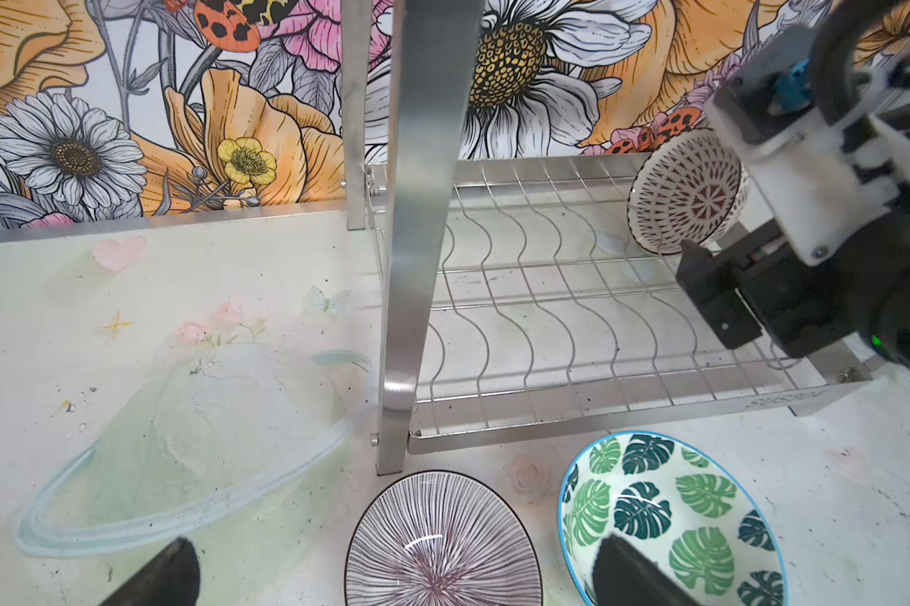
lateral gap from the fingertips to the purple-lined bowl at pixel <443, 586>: 3 centimeters right
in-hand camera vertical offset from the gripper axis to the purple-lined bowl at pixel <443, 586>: 18 centimeters down
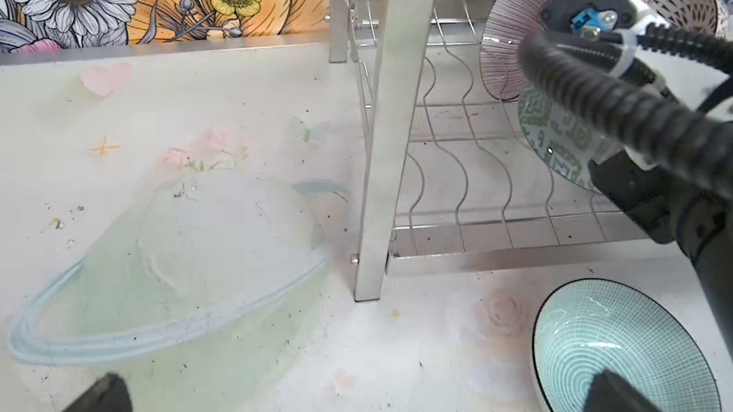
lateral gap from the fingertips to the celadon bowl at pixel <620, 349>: 19 centimeters right
